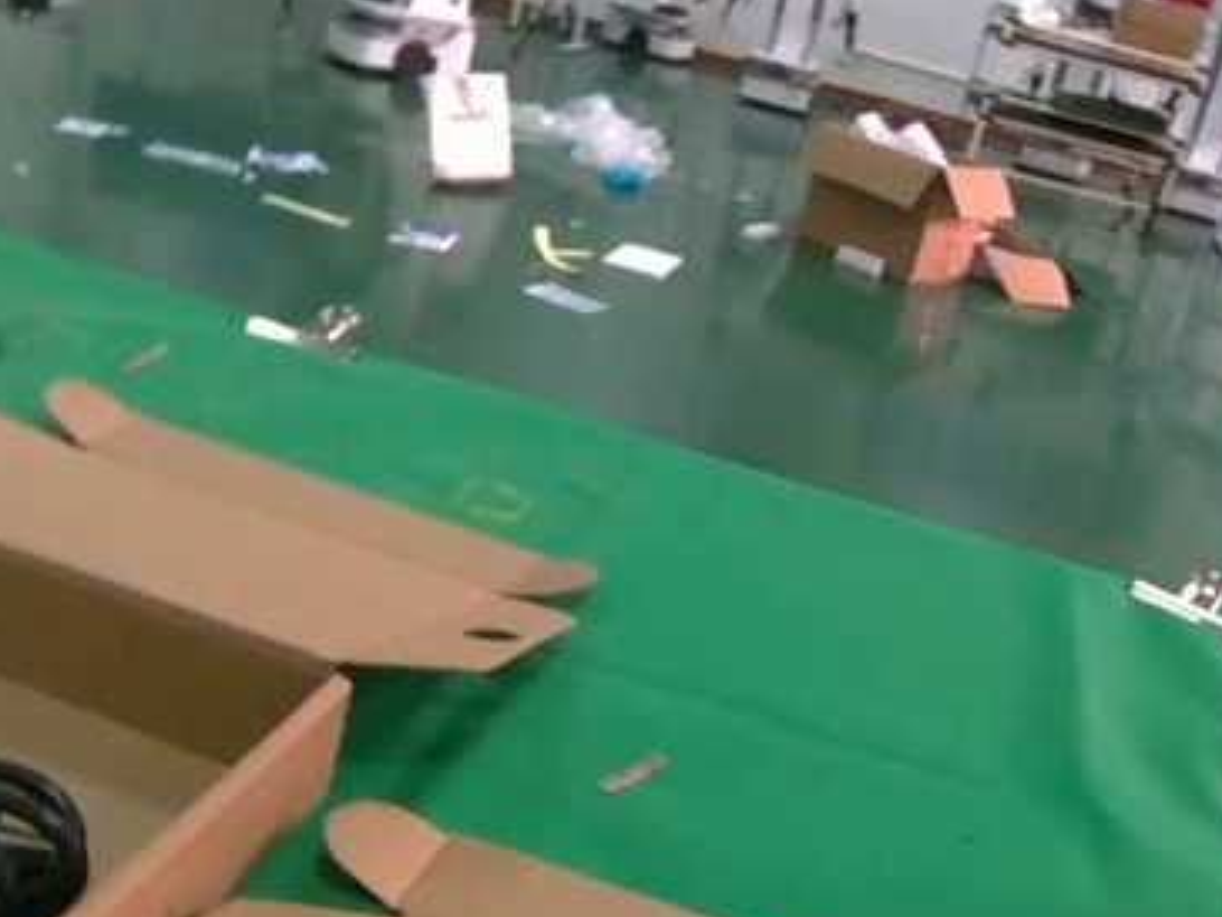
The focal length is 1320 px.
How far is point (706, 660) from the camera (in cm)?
61.6
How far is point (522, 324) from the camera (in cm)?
320.2
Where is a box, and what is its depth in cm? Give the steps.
Pixel: (924, 216)
Opposite edges: (811, 184), (981, 235)
Apparent size = √((981 - 811)² + (235 - 184)²) = 177 px
Physical size ≈ 59.0 cm
Distance = focal length · physical size / apparent size = 1320 · 59.0 / 177 = 440.0 cm
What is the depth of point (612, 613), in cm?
63.4
